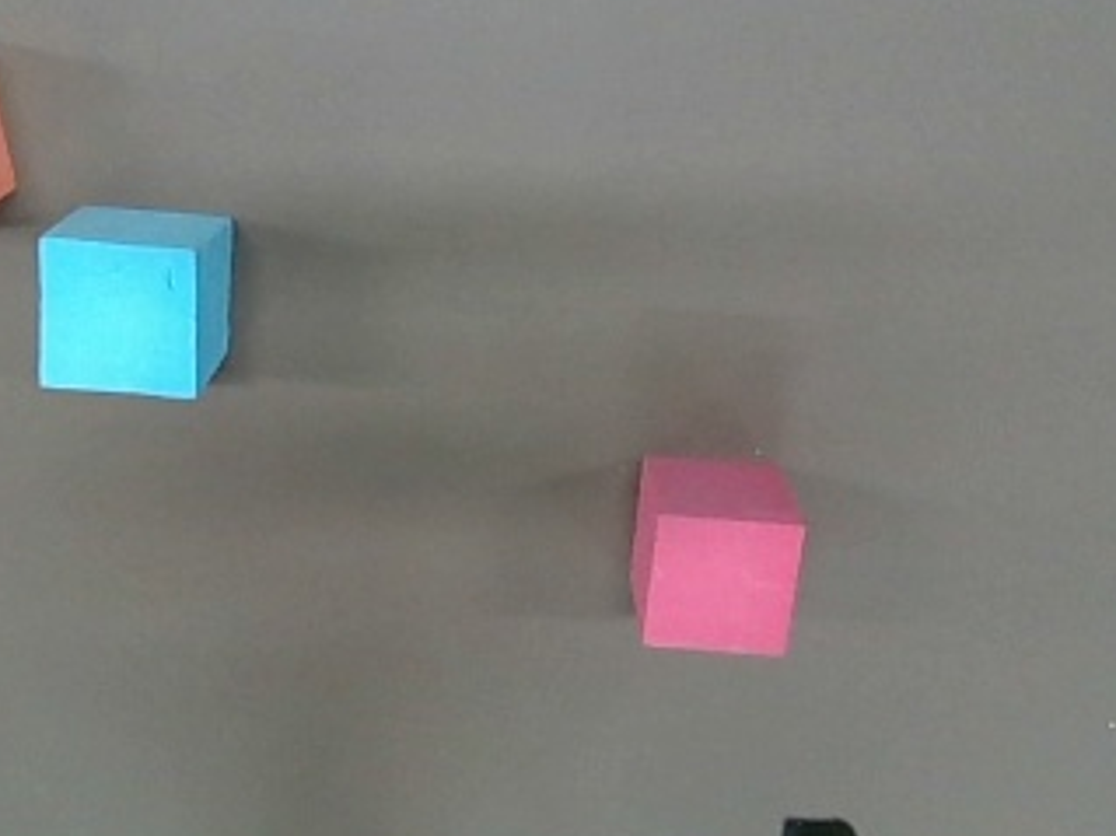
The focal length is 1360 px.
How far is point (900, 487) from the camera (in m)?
0.592
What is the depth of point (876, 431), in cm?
58.4
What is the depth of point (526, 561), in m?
0.606
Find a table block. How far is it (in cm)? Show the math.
Location: (722, 522)
Endpoints: (710, 647), (725, 459)
Size in pixels = sqrt((725 - 710)^2 + (647 - 459)^2) = 189 px
Physical size ≈ 8.1 cm
Depth = focal length * physical size / size in pixels = 1360 * 8.1 / 189 = 58.3 cm
